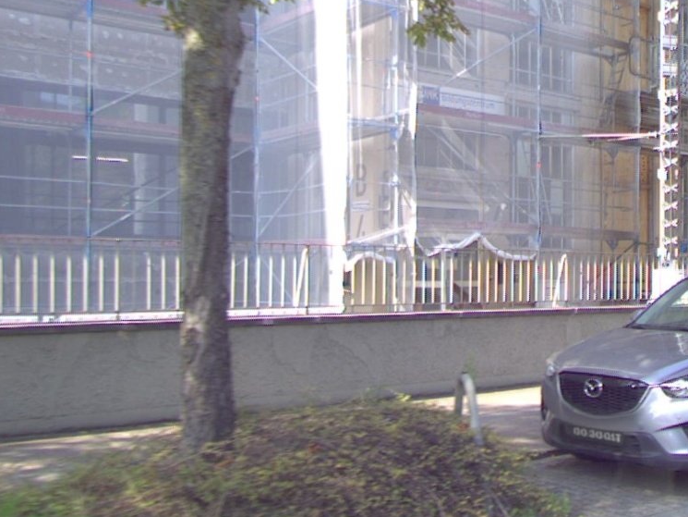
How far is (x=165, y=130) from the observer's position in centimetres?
1744

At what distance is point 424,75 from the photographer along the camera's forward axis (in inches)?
703

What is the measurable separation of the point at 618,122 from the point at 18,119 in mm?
13016

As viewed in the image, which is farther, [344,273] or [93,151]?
[344,273]

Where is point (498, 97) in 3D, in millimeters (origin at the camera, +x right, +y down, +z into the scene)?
(3194, -3182, 18659)

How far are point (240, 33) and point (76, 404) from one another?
178 inches

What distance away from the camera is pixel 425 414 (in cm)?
911

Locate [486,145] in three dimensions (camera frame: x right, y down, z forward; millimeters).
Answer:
(2953, -2249, 18764)

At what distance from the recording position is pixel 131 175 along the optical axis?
653 inches

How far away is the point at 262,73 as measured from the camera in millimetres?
19780

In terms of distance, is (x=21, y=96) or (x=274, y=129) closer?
(x=21, y=96)

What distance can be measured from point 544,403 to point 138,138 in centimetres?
1109

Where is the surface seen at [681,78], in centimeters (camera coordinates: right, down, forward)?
(765, -394, 2001)

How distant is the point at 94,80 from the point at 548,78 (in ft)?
28.3

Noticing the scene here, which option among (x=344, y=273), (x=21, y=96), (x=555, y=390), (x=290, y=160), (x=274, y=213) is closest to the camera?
(x=555, y=390)

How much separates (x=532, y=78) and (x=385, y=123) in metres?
3.79

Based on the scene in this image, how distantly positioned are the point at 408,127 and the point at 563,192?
229 inches

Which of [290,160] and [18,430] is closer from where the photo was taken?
[18,430]

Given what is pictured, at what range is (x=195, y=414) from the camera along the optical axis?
9.19m

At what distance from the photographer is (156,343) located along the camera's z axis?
8992 mm

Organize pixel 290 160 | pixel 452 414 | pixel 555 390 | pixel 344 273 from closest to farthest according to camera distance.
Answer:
pixel 555 390, pixel 452 414, pixel 344 273, pixel 290 160

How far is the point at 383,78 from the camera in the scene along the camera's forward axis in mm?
16761

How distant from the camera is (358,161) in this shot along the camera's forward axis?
17.6m
